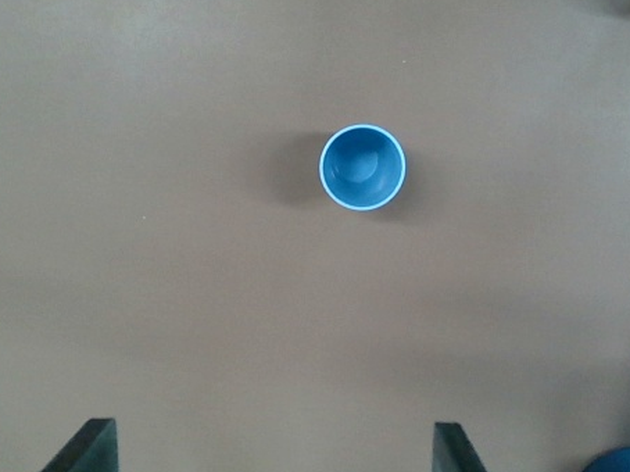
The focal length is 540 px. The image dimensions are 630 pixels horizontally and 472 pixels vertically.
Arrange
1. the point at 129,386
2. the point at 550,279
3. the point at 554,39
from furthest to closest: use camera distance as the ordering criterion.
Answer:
the point at 129,386
the point at 550,279
the point at 554,39

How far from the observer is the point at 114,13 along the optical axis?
57.2 cm

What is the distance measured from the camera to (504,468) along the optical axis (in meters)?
0.675

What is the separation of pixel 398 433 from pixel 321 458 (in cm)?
10.4

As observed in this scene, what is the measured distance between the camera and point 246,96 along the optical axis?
23.10 inches

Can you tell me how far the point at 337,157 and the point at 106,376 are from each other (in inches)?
15.40

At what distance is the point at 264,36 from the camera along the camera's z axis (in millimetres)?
573

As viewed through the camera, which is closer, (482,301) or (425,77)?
(425,77)

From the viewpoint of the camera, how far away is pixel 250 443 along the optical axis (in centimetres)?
67.5

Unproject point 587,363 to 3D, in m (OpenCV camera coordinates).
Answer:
(0.329, 0.153, 0.642)

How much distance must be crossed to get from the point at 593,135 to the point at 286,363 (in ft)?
1.429

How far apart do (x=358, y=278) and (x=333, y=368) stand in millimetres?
118

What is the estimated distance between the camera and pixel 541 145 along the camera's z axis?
59.0cm

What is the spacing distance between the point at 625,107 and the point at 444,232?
0.235 m

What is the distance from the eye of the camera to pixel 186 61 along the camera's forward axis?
0.580 m

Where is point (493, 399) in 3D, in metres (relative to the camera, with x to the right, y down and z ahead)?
(0.219, 0.200, 0.655)

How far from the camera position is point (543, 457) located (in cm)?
67.0

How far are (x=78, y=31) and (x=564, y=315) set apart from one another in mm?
635

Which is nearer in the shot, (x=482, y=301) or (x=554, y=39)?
(x=554, y=39)

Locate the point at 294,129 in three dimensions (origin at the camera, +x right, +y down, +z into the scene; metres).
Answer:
(-0.022, -0.117, 0.593)

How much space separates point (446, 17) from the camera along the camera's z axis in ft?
1.851

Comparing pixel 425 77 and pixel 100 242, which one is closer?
pixel 425 77

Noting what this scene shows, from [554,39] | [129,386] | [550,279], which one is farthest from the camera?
[129,386]
